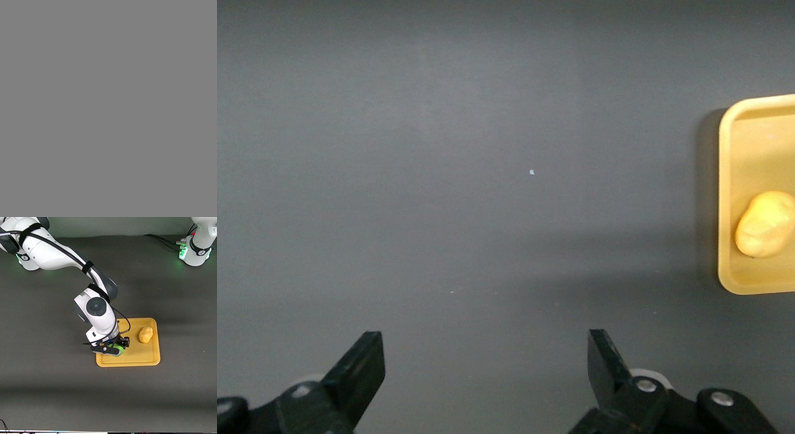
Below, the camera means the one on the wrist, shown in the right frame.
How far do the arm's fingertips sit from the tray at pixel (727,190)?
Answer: Something like 0.432 m.
